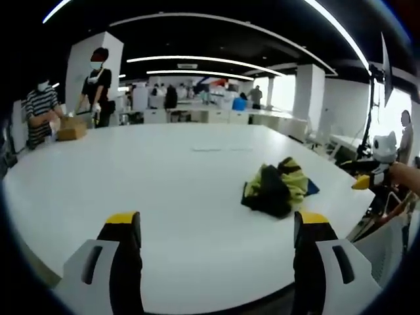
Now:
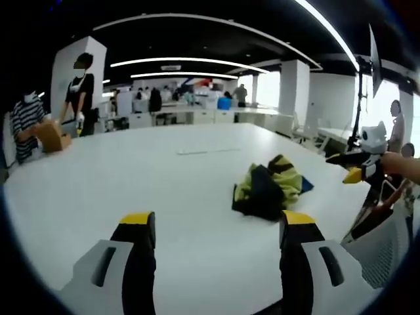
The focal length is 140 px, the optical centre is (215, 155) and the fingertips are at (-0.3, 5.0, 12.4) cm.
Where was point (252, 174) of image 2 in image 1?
[263, 173]
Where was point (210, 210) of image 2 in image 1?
[220, 204]
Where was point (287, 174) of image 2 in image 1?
[294, 176]
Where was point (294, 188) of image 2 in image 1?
[300, 188]
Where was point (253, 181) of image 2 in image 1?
[263, 180]
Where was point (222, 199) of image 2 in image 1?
[231, 196]
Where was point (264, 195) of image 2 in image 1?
[272, 194]
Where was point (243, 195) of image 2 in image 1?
[253, 192]
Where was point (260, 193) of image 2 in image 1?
[268, 191]
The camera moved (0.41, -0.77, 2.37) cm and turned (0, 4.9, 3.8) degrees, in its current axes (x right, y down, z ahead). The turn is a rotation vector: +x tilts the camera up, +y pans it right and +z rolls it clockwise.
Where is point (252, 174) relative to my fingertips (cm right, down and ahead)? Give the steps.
Match in image 1: (263, 173)
Lens distortion: small
With the camera's turn undone = (263, 173) rotated by (0, -4.9, -3.8) degrees = (251, 170)
Disparity in y = 170 - 174 = -4 px, too small to triangulate
Depth ~ 34.2 cm
Right of the camera ~ 9.4 cm
Down from the camera ~ 4.8 cm
Offset = (right, down, depth) - fingertips = (9.4, 4.8, 34.2) - (-0.3, 5.0, 12.4) = (9.7, -0.2, 21.8) cm
Would the fingertips close on that exact spot? no
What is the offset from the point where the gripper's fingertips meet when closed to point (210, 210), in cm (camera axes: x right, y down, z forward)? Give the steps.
Match in image 1: (220, 204)
Lens distortion: small
With the camera's turn undone = (220, 204) rotated by (0, -4.9, -3.8) degrees = (211, 204)
Disparity in y = 204 - 210 = -6 px, too small to triangulate
Depth ~ 30.2 cm
Right of the camera ~ -1.3 cm
Down from the camera ~ 12.6 cm
Offset = (right, down, depth) - fingertips = (-1.3, 12.6, 30.2) - (-0.3, 5.0, 12.4) = (-1.0, 7.6, 17.8) cm
Would the fingertips close on that exact spot? no
